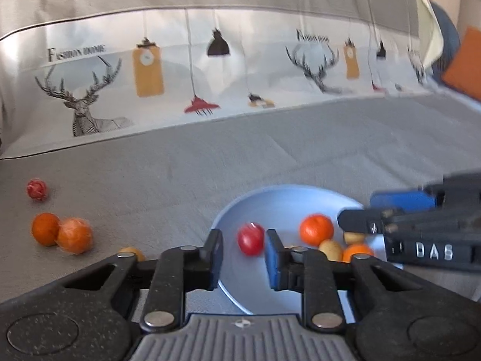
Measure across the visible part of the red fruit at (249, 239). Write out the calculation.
True size ≈ 3.3 cm
Edge pixels: (249, 255), (251, 222)
Apparent size = √((251 − 249)² + (255 − 222)²) = 33 px
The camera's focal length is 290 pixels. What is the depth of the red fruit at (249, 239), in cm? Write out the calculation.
Distance from the camera = focal length × true size / apparent size = 290 × 3.3 / 33 = 29.0 cm
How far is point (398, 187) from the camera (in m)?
0.404
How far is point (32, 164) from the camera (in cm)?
38.5
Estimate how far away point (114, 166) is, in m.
0.410
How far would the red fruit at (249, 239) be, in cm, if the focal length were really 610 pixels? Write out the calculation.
Distance from the camera = focal length × true size / apparent size = 610 × 3.3 / 33 = 61.0 cm
